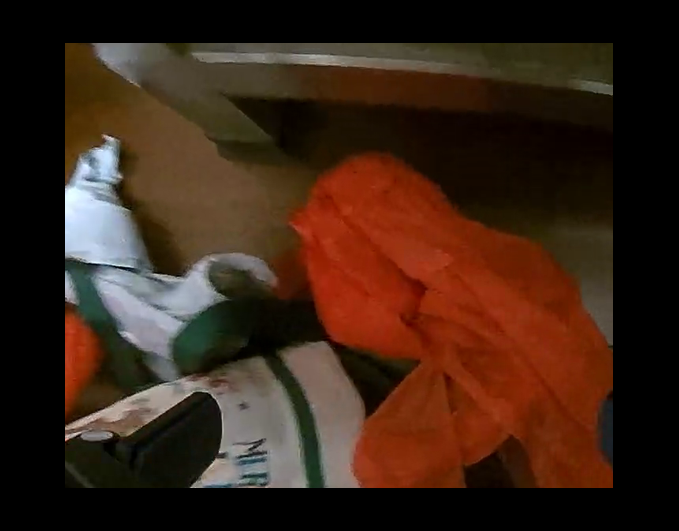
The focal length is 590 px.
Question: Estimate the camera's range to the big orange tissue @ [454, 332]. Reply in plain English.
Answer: 0.157 metres or so.

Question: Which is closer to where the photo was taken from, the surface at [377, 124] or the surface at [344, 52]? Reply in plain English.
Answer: the surface at [344, 52]

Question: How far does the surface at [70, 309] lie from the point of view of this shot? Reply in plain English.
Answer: The camera is 0.241 metres from the surface at [70, 309].

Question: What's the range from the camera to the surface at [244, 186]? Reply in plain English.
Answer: Its depth is about 0.242 metres.

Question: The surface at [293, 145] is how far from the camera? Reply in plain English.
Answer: Close to 0.239 metres.

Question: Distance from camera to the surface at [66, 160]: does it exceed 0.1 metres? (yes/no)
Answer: yes

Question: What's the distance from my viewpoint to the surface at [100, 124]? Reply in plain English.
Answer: 0.257 metres, roughly.

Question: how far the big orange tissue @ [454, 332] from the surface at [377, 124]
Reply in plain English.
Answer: About 0.107 metres.

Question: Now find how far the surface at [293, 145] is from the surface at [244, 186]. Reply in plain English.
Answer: Straight line: 0.026 metres.

